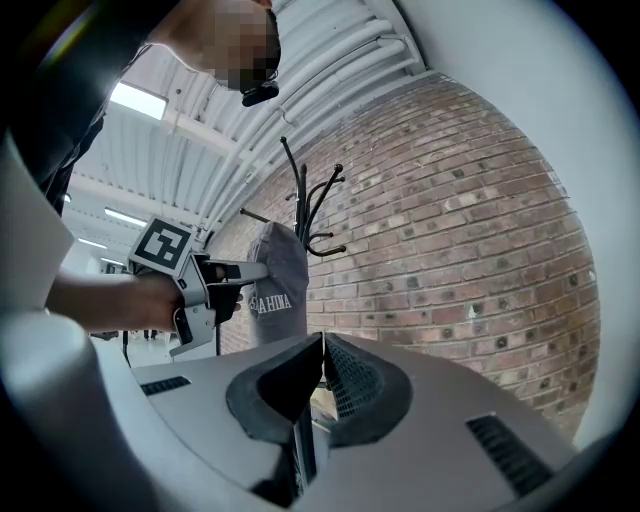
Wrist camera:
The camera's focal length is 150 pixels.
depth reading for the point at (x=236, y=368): 5 cm
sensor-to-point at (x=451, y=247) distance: 40 cm
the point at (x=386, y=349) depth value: 8 cm
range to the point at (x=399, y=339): 44 cm
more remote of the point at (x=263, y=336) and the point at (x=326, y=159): the point at (x=326, y=159)
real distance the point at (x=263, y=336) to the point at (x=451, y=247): 57 cm
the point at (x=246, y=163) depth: 128 cm
